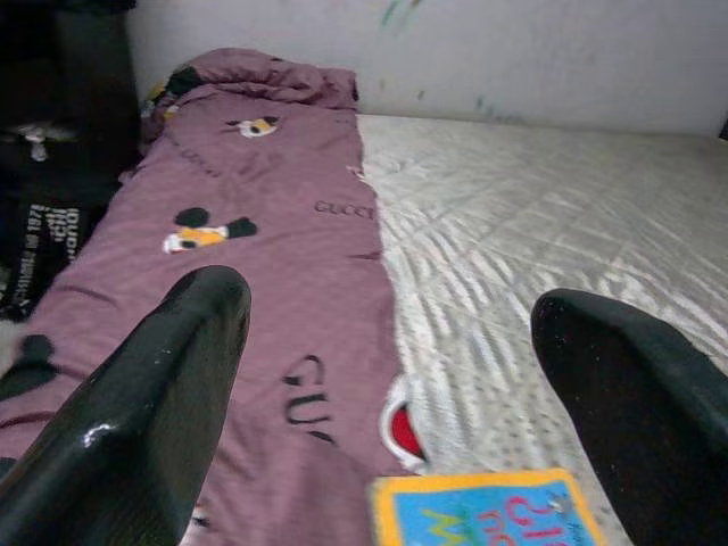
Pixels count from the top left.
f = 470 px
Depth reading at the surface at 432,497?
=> 38.1 cm
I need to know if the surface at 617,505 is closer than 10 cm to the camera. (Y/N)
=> Y
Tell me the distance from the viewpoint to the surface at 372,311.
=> 56.2 cm
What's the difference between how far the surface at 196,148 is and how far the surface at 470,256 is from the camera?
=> 16.9 cm
